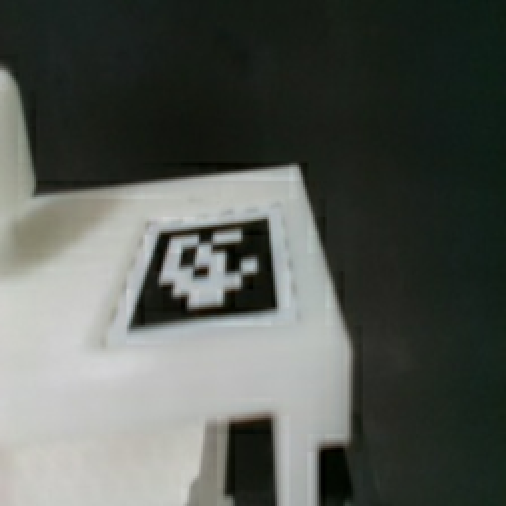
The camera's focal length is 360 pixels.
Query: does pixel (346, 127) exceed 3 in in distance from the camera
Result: Yes.
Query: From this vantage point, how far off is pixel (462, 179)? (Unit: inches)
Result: 5.8 in.
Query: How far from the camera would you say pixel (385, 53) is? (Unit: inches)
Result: 5.3 in.
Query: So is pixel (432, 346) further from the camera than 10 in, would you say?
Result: No.
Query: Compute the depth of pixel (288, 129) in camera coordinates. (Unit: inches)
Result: 5.5 in.
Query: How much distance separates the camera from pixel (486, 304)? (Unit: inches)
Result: 6.3 in.
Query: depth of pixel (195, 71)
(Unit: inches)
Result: 5.2 in.
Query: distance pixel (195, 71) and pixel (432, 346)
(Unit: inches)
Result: 4.9 in.
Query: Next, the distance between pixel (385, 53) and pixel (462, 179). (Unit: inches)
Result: 1.8 in.
